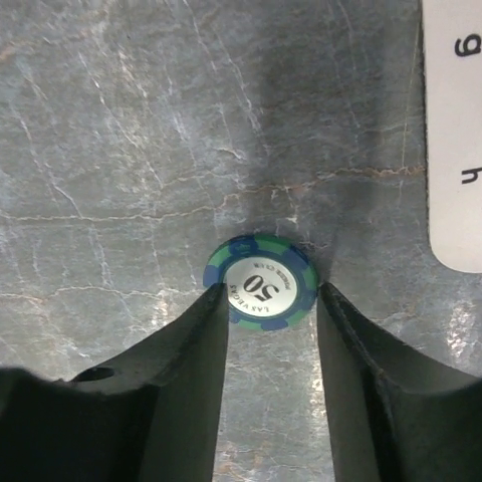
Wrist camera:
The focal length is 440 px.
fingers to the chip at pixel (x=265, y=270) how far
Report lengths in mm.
8 millimeters.
